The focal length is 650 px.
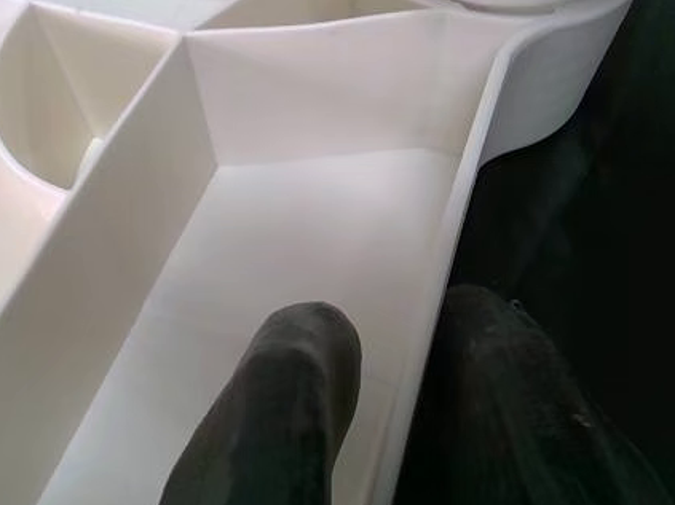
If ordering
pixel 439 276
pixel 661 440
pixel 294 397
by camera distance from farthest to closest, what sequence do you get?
pixel 661 440, pixel 439 276, pixel 294 397

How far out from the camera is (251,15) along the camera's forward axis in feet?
0.44

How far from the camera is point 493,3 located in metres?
0.12

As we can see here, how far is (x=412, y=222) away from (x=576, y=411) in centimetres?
8.3

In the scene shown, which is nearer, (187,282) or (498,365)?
(498,365)

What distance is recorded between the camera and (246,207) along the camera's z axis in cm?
14.9

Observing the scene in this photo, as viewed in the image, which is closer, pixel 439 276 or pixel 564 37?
pixel 439 276

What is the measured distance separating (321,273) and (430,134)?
0.04 meters

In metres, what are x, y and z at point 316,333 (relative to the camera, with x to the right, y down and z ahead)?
(-0.003, 0.010, 0.082)

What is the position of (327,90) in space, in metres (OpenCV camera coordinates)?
(-0.002, -0.034, 0.138)

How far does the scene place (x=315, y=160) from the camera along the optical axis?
0.15 m

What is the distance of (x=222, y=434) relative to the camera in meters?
0.07

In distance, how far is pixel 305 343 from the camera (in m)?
0.08

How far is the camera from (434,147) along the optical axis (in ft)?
0.50

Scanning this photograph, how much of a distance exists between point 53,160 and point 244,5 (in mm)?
52

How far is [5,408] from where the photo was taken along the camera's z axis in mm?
98

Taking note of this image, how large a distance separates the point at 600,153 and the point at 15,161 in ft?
0.42

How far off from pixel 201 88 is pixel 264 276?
1.62 inches

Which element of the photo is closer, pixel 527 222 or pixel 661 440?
pixel 661 440

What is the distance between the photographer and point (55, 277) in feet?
0.34

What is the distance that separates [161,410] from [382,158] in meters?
0.07

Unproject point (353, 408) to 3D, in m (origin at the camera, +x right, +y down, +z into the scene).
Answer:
(0.002, 0.024, 0.099)

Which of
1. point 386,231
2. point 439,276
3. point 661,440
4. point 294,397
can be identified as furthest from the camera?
point 386,231
